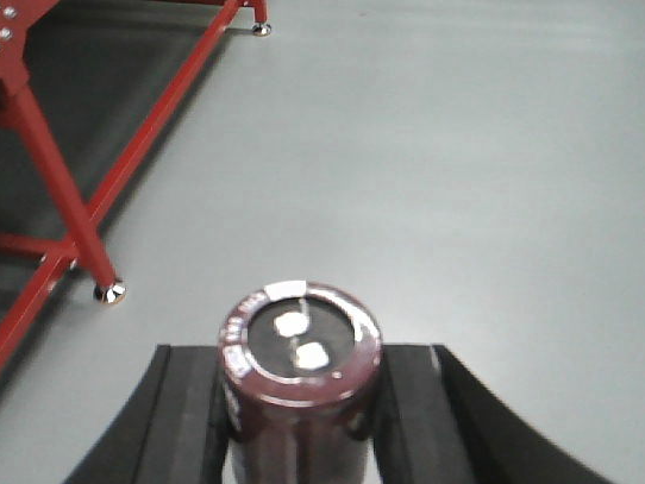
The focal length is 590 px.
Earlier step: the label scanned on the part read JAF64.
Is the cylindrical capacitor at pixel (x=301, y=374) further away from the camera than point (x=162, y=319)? No
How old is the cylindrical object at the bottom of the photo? I can't tell its age from the photo.
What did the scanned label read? The scanned label read JAF64.
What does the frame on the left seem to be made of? It seems to be made of painted metal.
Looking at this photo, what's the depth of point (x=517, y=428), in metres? Around 0.11 m
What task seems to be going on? Holding or moving a cylindrical part with a gripper
